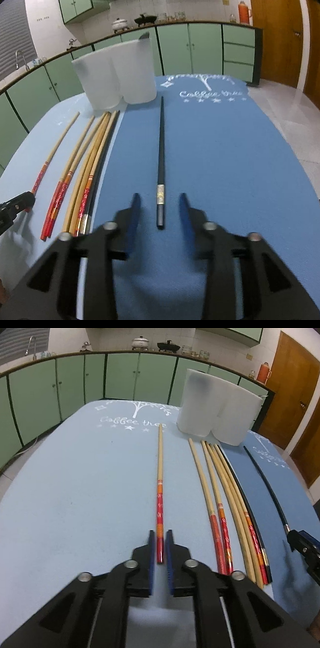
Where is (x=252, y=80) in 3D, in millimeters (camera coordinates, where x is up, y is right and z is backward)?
(952, 1106, -1356)

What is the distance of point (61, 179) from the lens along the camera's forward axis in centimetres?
16.6

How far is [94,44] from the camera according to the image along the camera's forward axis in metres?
1.479

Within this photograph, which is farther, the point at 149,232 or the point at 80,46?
the point at 80,46

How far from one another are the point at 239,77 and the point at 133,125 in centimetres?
179.3

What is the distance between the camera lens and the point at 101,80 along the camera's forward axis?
23.6cm

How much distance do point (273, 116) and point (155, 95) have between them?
128.0cm

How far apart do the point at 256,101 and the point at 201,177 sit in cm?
154.4

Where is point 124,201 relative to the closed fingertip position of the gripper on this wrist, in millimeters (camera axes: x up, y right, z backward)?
(-2, -36, -11)

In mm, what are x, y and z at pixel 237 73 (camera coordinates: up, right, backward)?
(1013, 907, -1381)

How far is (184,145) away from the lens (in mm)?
179

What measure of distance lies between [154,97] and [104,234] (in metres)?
0.262

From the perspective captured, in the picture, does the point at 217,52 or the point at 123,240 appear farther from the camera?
the point at 217,52

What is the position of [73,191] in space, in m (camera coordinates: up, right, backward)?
(-0.036, -0.099, -0.150)

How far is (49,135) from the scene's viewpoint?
10.37 inches

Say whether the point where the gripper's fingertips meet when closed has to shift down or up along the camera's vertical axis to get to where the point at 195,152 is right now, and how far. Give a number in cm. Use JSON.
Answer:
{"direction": "up", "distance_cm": 4.5}

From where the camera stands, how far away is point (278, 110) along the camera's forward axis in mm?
1067

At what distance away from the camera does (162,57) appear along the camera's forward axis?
4.944ft

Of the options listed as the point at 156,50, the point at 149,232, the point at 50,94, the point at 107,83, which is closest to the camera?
the point at 149,232

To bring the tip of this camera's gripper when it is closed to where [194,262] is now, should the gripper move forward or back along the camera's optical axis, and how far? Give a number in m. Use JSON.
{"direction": "back", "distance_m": 0.035}

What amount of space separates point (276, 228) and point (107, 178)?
181 millimetres

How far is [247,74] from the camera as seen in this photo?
134.3 cm

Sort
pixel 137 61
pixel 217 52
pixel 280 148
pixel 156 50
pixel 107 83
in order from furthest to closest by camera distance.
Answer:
pixel 156 50 → pixel 217 52 → pixel 107 83 → pixel 137 61 → pixel 280 148

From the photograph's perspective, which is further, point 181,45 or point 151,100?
point 181,45

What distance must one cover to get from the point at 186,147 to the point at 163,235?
4.12 inches

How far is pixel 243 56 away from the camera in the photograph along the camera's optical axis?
1192mm

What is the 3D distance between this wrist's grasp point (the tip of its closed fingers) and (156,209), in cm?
0.8
